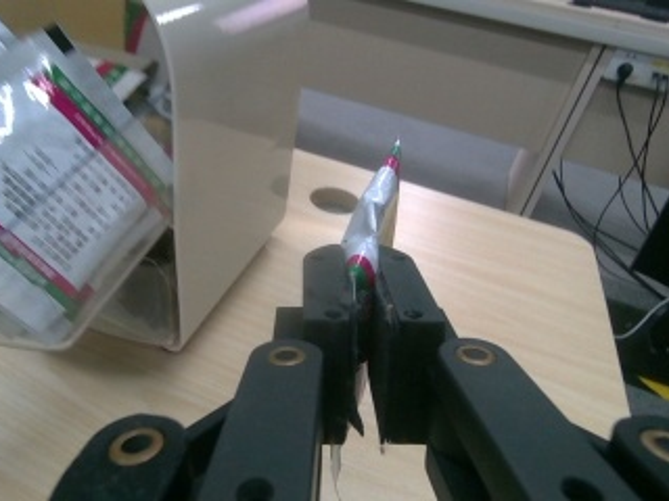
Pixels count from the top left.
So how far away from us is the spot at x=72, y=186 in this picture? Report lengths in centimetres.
around 14.8 centimetres

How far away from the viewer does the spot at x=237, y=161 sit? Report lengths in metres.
around 0.237 metres

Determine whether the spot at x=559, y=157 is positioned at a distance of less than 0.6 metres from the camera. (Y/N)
N

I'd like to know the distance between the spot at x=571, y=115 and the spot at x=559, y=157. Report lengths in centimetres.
around 13.1 centimetres

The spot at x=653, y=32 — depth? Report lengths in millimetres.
around 1233 millimetres

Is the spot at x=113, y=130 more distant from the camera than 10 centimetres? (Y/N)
Y

